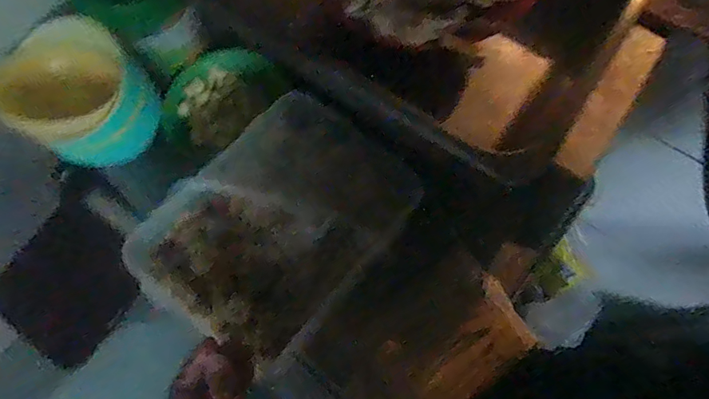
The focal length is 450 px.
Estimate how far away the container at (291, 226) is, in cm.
53.1
